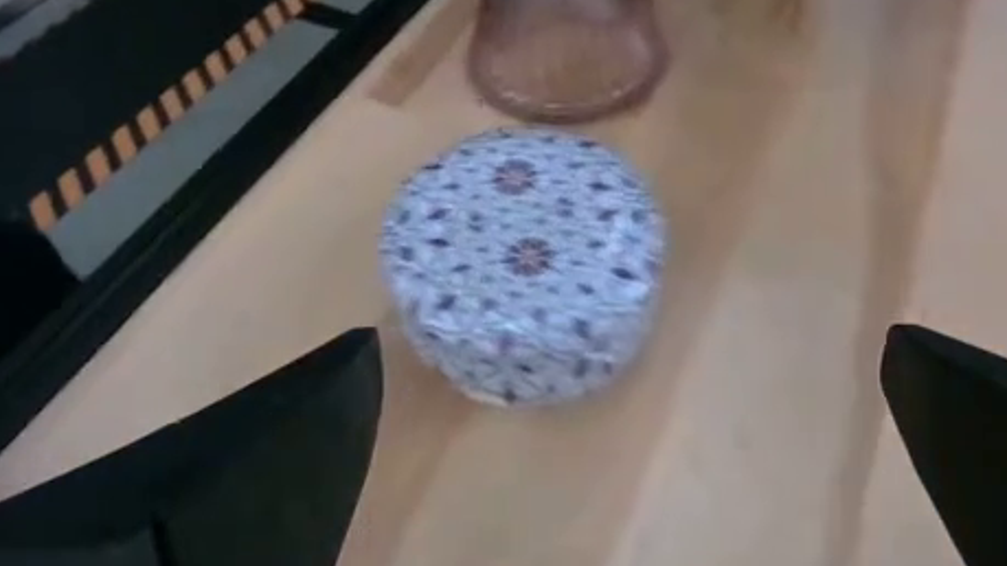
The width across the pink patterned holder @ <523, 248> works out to 5.9 centimetres.
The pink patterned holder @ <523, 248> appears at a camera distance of 14.9 centimetres.
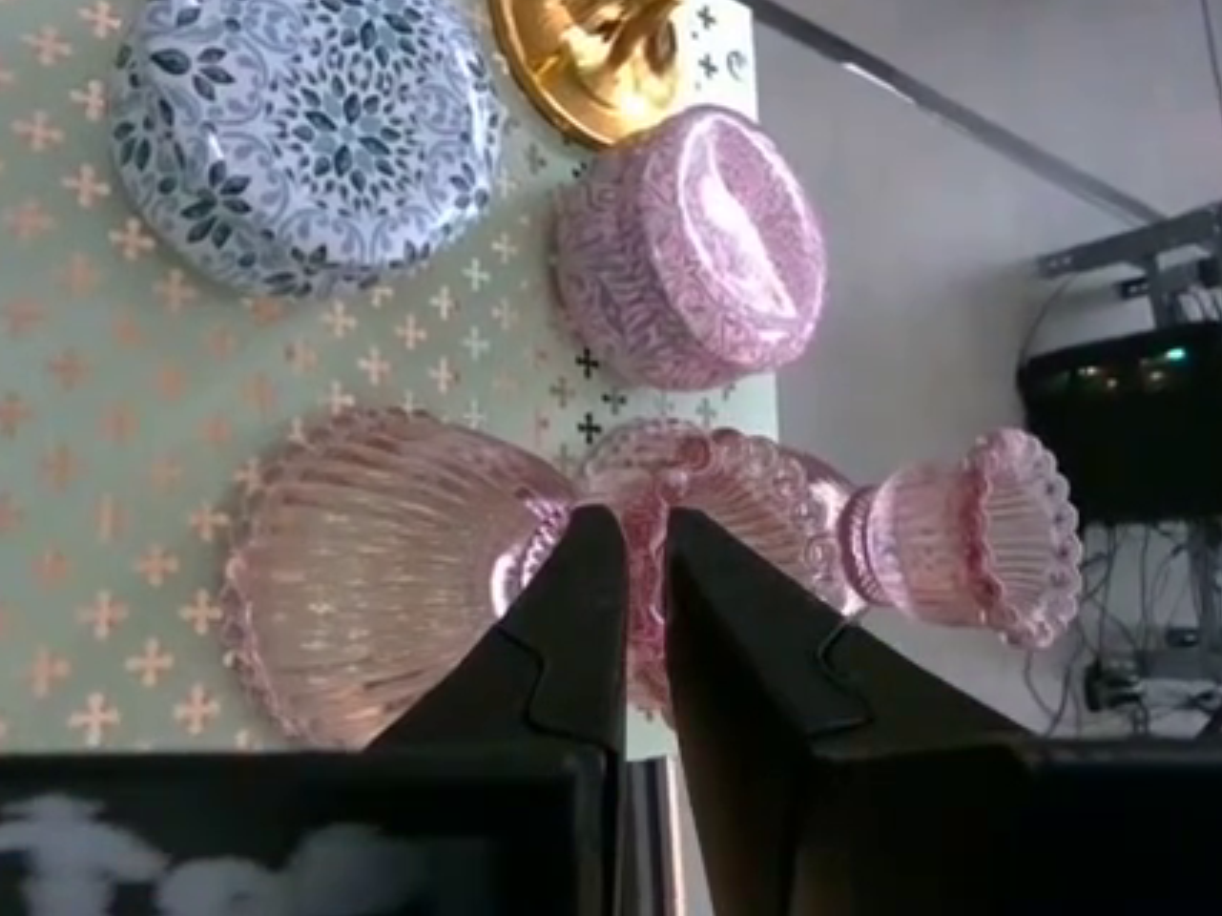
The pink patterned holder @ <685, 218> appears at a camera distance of 19.6 centimetres.
